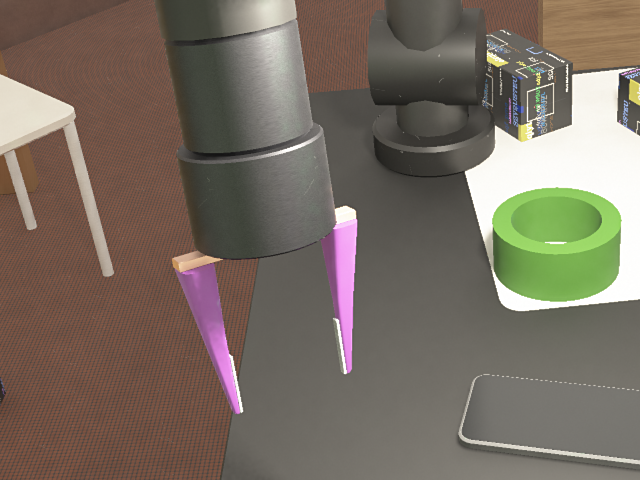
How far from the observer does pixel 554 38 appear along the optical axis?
3.329m

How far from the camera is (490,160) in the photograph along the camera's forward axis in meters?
1.103

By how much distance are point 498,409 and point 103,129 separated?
2838 mm

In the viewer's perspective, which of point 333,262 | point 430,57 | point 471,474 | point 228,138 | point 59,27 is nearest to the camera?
point 228,138

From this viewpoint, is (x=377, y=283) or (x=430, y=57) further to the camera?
(x=430, y=57)

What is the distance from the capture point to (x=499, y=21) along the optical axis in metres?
3.833

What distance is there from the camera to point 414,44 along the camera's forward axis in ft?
3.384

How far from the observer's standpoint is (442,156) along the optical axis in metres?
1.069

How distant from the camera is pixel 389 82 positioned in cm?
105.3

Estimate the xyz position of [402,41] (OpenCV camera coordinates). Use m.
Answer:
(0.080, -0.194, 1.037)

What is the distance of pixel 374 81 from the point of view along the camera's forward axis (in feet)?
3.465

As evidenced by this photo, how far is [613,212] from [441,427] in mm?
260

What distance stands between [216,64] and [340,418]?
341 mm

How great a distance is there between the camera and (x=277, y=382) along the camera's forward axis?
0.841 meters

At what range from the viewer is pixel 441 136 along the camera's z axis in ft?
3.559

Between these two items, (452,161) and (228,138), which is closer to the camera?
(228,138)

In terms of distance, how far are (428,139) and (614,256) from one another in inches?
10.43

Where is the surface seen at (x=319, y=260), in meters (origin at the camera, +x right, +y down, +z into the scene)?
(0.000, 0.019, 0.982)

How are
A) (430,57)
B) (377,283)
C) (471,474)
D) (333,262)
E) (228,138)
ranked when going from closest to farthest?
(228,138) < (333,262) < (471,474) < (377,283) < (430,57)

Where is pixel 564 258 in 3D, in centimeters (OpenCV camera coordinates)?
(19.8, 1.5, 86.3)

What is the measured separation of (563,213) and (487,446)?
0.277 metres

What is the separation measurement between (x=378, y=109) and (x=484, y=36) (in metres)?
0.188
